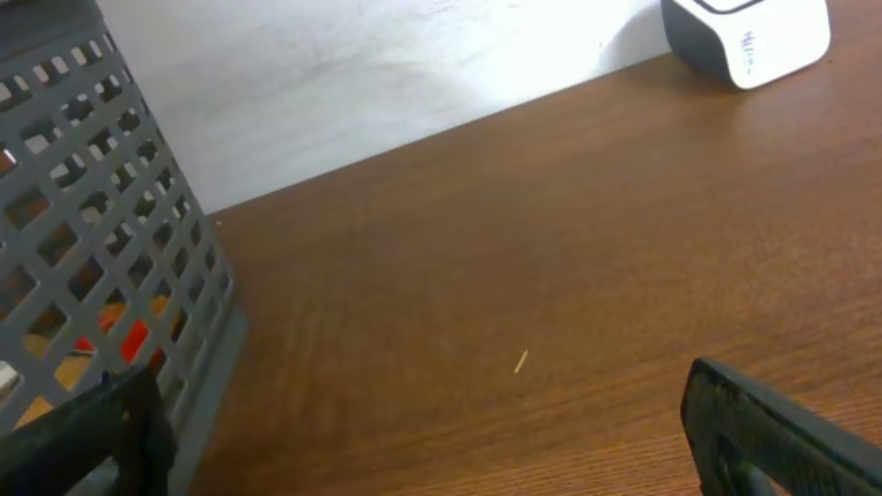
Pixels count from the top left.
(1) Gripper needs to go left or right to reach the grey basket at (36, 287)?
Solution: left
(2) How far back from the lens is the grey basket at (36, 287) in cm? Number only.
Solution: 24.4
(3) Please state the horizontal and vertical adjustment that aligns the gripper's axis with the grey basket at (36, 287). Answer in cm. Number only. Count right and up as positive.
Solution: [-18.1, -7.0]
